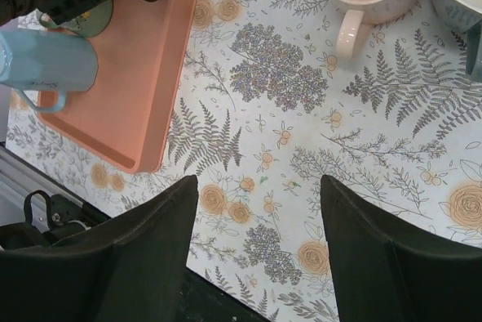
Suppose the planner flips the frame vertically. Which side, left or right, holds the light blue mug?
left
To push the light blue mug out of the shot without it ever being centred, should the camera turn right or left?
right
